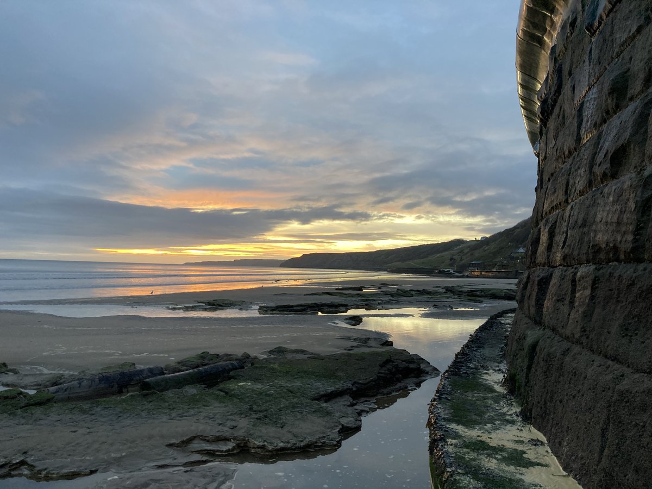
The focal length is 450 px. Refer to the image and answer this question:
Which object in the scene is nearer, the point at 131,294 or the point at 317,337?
the point at 317,337

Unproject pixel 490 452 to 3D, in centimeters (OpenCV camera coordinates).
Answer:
(150, 189, 407)

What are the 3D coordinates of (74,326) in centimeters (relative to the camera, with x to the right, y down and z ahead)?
(-909, 298, 1614)

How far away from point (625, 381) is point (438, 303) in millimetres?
26406

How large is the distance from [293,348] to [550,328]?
812 cm

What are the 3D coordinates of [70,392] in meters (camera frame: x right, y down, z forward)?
(-4.29, 2.48, 7.49)

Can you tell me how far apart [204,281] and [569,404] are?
59805 mm

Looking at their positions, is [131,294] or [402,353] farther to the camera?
[131,294]

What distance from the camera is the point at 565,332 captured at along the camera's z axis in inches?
163

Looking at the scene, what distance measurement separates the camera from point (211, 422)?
20.6 feet

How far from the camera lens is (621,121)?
3.46m

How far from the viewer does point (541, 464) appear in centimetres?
372

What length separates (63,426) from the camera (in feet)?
19.9

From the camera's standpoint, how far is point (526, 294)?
21.7 ft

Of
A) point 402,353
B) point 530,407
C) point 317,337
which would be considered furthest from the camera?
point 317,337

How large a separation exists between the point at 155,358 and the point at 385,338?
6.75 m

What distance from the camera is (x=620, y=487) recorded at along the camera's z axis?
106 inches

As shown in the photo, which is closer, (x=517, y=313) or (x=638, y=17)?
(x=638, y=17)

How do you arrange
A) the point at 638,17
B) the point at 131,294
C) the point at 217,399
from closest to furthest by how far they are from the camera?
1. the point at 638,17
2. the point at 217,399
3. the point at 131,294

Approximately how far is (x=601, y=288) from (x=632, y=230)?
0.60 meters

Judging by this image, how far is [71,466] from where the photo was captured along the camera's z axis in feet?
16.5

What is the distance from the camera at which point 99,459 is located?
17.1 feet

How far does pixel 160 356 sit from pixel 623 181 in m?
10.4
